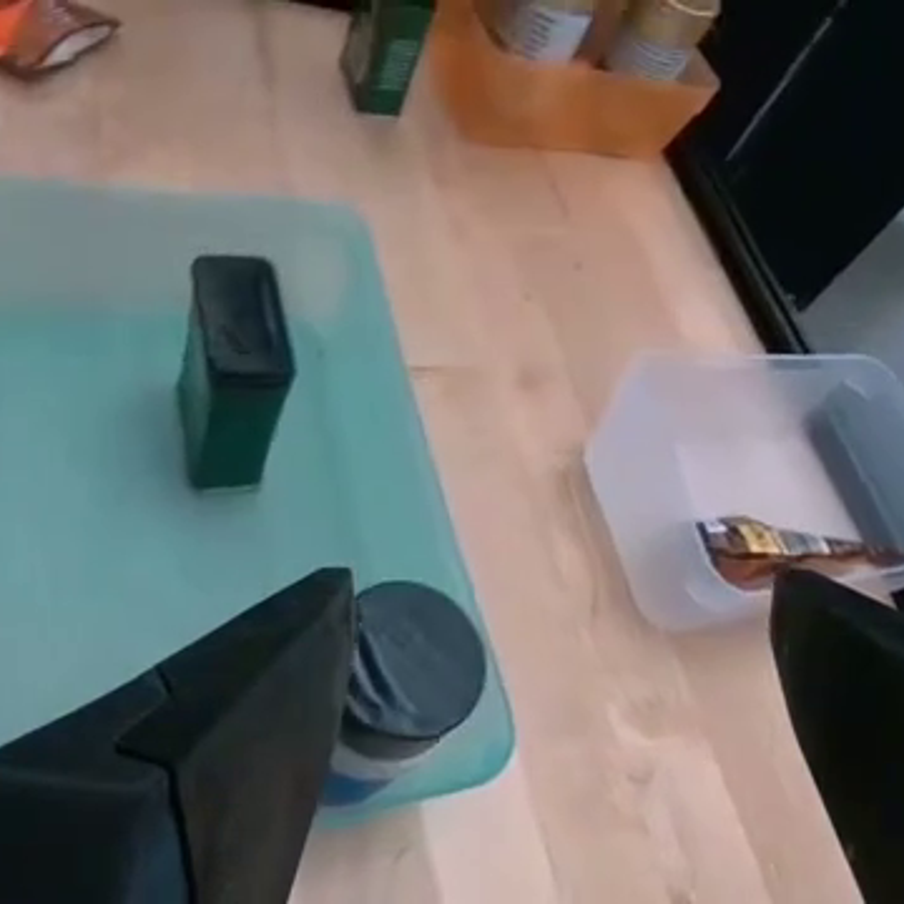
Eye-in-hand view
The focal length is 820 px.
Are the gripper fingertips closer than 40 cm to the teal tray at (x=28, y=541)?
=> Yes.
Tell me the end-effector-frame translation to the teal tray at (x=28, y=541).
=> 18.3 cm left, 8.2 cm down, 17.8 cm forward.
